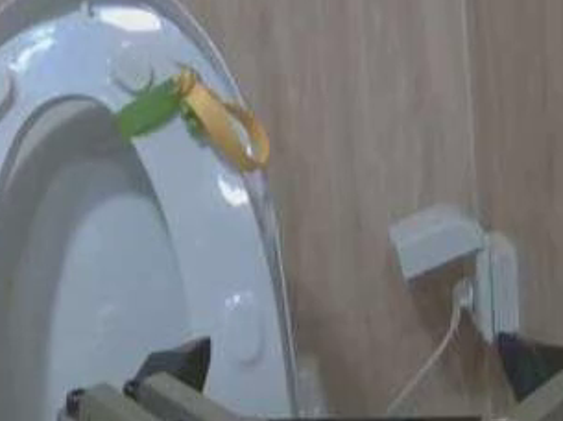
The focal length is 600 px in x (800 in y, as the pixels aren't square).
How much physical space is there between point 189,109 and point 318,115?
41.6cm

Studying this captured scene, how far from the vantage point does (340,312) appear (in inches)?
38.51

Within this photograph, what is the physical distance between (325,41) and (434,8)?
17.8 cm

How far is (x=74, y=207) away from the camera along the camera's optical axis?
2.153 ft

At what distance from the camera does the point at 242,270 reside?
55.7cm

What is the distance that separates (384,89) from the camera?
3.079 feet

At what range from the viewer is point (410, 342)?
96.9 centimetres

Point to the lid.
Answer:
(89,272)

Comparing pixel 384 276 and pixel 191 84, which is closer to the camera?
pixel 191 84

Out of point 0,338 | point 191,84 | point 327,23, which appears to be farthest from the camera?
point 327,23

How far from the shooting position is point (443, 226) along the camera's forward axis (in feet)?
2.763

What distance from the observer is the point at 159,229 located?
25.50 inches

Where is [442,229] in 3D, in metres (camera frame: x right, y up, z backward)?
(0.230, -0.020, -0.837)

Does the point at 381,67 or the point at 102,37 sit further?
the point at 381,67

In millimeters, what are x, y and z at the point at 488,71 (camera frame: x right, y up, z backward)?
(302, 153, -841)

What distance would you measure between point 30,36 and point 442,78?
60.7 cm

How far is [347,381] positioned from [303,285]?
14.1cm

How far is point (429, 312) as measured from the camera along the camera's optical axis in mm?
966
